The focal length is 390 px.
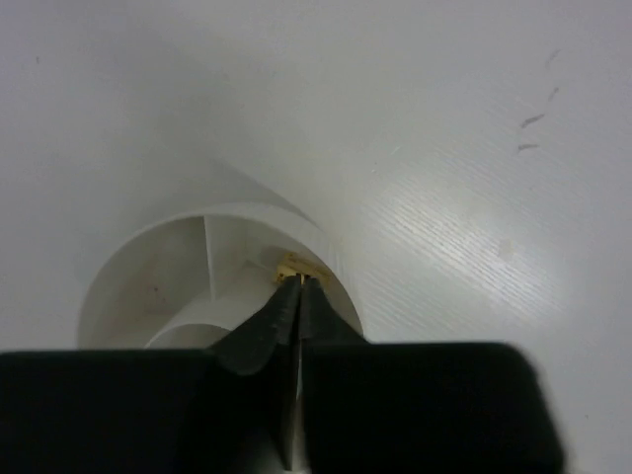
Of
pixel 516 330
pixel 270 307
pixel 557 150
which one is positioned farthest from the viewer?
pixel 516 330

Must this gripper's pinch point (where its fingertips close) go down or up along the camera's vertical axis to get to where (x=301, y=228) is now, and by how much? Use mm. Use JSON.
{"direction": "up", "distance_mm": 25}

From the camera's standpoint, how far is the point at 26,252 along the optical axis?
287 mm

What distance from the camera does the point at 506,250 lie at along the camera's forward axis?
0.271 metres

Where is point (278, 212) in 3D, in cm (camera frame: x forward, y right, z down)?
(27.0, -2.8, -1.7)

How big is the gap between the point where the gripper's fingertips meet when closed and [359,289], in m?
0.136

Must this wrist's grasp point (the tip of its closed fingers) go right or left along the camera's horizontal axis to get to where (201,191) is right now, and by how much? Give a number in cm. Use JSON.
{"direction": "left", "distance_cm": 7.7}

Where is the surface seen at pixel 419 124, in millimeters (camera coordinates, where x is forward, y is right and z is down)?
(260, 67, -76)

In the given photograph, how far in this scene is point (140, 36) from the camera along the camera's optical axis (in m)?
0.258

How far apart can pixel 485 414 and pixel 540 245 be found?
0.278 m

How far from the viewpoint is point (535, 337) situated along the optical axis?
0.280m

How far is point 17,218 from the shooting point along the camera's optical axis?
0.283 m

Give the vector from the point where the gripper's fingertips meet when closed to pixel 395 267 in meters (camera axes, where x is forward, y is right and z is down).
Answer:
(0.127, 0.061, 0.003)

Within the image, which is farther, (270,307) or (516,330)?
(516,330)

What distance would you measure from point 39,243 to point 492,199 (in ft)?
1.080

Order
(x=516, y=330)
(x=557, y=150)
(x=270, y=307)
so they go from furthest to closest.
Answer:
(x=516, y=330) > (x=557, y=150) > (x=270, y=307)

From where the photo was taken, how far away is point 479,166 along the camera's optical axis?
10.33 inches

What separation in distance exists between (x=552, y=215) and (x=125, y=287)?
0.996 feet

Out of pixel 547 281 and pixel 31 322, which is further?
pixel 31 322

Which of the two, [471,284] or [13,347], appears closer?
[471,284]

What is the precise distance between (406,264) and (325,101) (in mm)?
126

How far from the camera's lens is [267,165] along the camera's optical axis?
269 mm

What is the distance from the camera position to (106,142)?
0.271 meters

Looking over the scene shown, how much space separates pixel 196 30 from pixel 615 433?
41.8 centimetres

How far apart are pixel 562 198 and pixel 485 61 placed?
0.107 metres

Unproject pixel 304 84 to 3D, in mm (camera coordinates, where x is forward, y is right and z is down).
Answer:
(259, -10, -103)

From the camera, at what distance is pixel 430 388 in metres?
0.032
